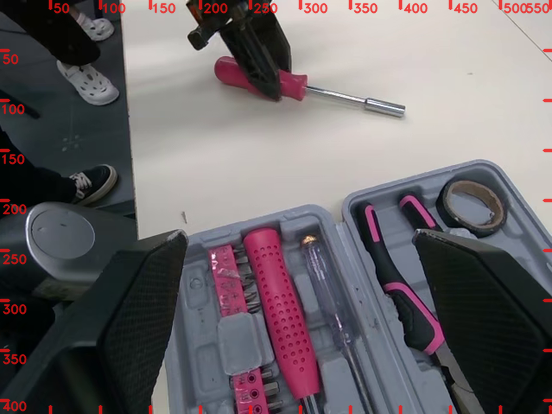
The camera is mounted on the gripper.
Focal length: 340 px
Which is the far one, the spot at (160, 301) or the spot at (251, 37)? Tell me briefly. Looks like the spot at (251, 37).
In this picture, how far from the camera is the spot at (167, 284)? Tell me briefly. About 0.085 m.
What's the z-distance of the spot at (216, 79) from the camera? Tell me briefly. Roughly 0.325 m.
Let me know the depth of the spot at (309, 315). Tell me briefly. Roughly 0.207 m.
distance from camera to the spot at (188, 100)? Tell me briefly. Approximately 0.316 m.
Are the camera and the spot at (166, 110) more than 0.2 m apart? Yep.
